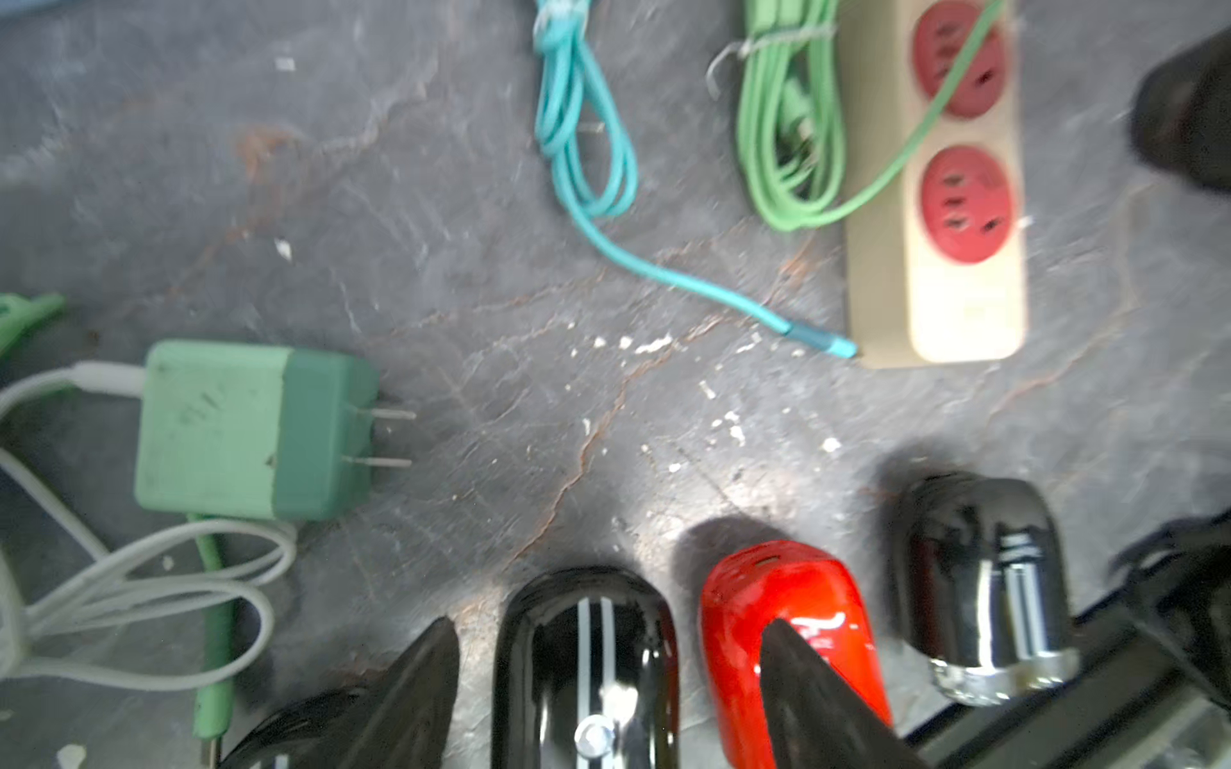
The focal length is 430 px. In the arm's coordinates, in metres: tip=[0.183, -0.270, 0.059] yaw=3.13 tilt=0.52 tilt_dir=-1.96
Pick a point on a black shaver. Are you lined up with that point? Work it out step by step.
Black shaver: pixel (587, 667)
Spot straight below the gripper: (587, 568)
Offset right in the picture: about -0.002 m
Offset up in the picture: about -0.021 m
Picture right, in the arm's axes = (cos(yaw), sin(yaw)) = (cos(3.13), sin(3.13)) = (-1.000, 0.012)
Picture up, in the arm's axes = (-sin(yaw), cos(yaw)) = (-0.012, -1.000)
Move = offset right * picture right + offset up * picture up = -0.002 * (-1.000, 0.012) + (-0.021) * (-0.012, -1.000) = (0.002, 0.021) m
New position = tip + move = (0.183, -0.270) + (0.002, 0.021) = (0.185, -0.249) m
Length of the move = sqrt(0.002^2 + 0.021^2) = 0.021 m
Lined up (within 0.02 m)? 0.021 >= 0.02, so no
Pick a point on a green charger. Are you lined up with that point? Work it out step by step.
Green charger: pixel (252, 429)
Spot straight below the gripper: (587, 568)
Offset right in the picture: about -0.084 m
Offset up in the picture: about 0.042 m
Picture right, in the arm's axes = (cos(yaw), sin(yaw)) = (cos(3.13), sin(3.13)) = (-1.000, 0.012)
Picture up, in the arm's axes = (-sin(yaw), cos(yaw)) = (-0.012, -1.000)
Move = offset right * picture right + offset up * picture up = -0.084 * (-1.000, 0.012) + 0.042 * (-0.012, -1.000) = (0.083, -0.043) m
New position = tip + move = (0.183, -0.270) + (0.083, -0.043) = (0.266, -0.313) m
Length of the move = sqrt(0.083^2 + (-0.043)^2) = 0.093 m
Lined up (within 0.02 m)? 0.093 >= 0.02, so no
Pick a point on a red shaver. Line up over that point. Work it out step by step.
Red shaver: pixel (785, 598)
Spot straight below the gripper: (587, 568)
Offset right in the picture: about 0.059 m
Offset up in the picture: about -0.008 m
Picture right, in the arm's axes = (cos(yaw), sin(yaw)) = (cos(3.13), sin(3.13)) = (-1.000, 0.012)
Picture up, in the arm's axes = (-sin(yaw), cos(yaw)) = (-0.012, -1.000)
Move = offset right * picture right + offset up * picture up = 0.059 * (-1.000, 0.012) + (-0.008) * (-0.012, -1.000) = (-0.059, 0.009) m
New position = tip + move = (0.183, -0.270) + (-0.059, 0.009) = (0.124, -0.261) m
Length of the move = sqrt((-0.059)^2 + 0.009^2) = 0.060 m
Lined up before moving (within 0.02 m)? 0.060 >= 0.02, so no
